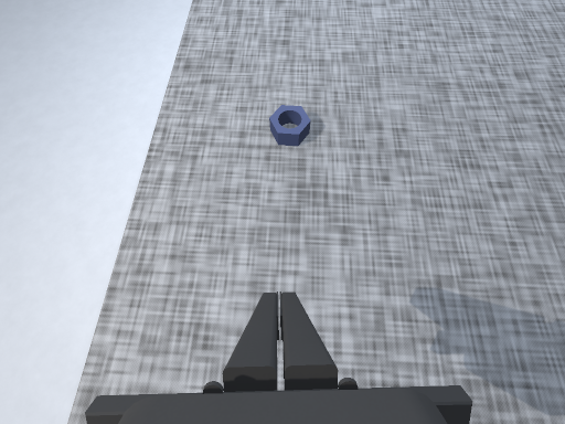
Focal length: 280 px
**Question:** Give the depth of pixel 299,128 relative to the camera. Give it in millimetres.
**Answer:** 293 mm.

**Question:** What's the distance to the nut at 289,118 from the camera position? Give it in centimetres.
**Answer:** Around 31.5 cm.

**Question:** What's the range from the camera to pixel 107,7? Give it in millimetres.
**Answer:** Somewhere near 1645 mm.

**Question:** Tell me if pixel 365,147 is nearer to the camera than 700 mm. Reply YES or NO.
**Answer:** YES.

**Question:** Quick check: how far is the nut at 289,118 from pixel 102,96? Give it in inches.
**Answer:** Around 56.7 in, point to point.

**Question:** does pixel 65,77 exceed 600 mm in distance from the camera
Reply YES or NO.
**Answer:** YES.

